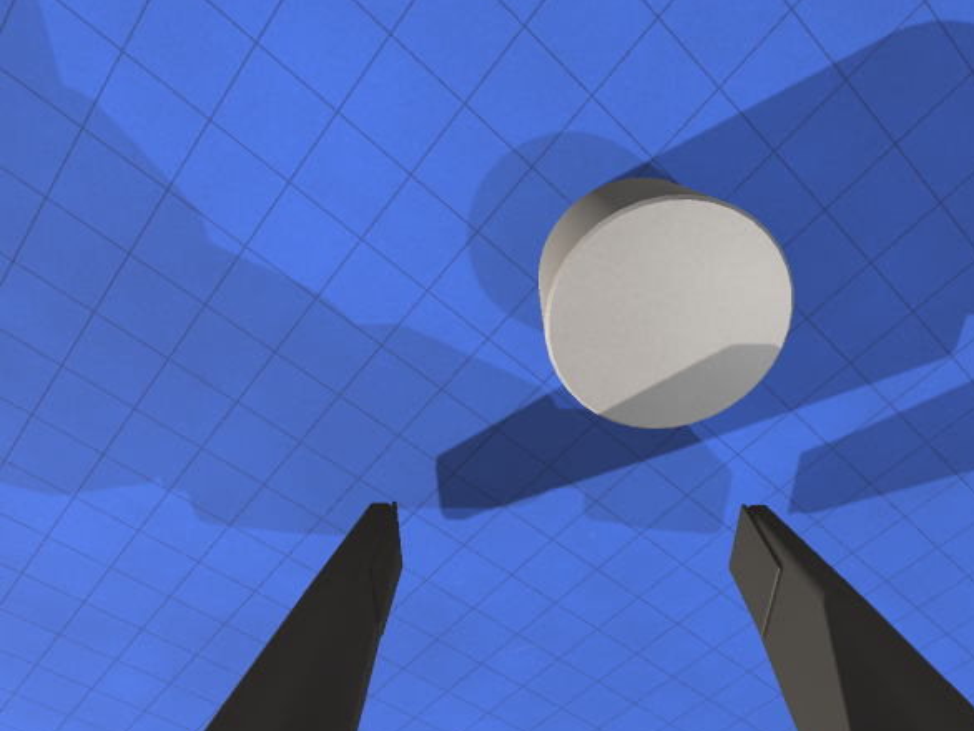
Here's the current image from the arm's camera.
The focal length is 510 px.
The cylinder is located 6 centimeters from the end effector's fingertips.
From the fingertips, the distance to the point at (536, 647) comes to 5 centimeters.
The in-plane displacement between the gripper axis and the point at (406, 246) amounts to 3 centimeters to the left and 6 centimeters up.
Depth aside, aligning with the point at (153, 672) needs a move of 11 centimeters to the left and 5 centimeters down.
